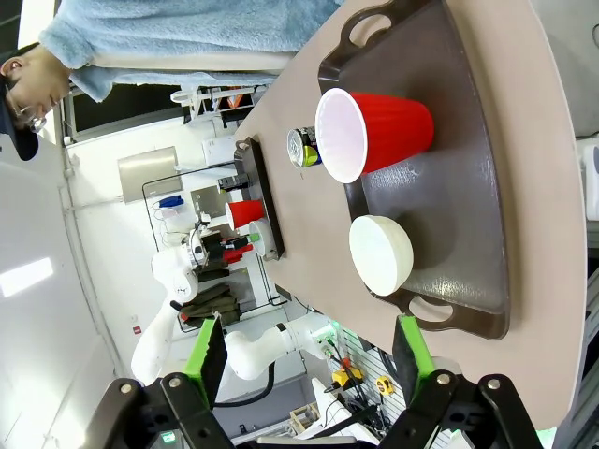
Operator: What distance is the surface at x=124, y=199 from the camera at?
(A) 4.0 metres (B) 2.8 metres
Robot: A
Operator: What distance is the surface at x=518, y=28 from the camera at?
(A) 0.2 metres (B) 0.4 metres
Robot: A
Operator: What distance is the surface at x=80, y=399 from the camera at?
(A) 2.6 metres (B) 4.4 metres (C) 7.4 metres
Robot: A
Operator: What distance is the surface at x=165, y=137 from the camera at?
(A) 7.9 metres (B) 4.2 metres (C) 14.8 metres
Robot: B
